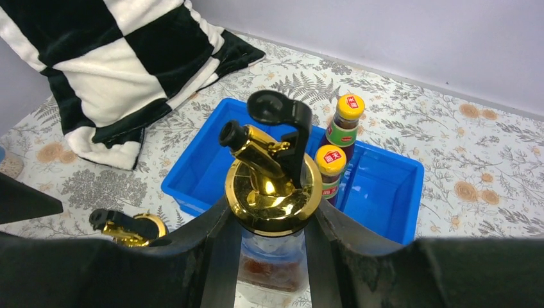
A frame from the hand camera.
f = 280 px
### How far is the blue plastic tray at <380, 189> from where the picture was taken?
approx. 48 cm

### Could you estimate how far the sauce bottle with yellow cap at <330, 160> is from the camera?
approx. 29 cm

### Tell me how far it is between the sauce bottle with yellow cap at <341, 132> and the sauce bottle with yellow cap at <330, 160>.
approx. 8 cm

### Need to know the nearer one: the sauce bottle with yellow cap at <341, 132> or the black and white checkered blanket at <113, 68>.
the sauce bottle with yellow cap

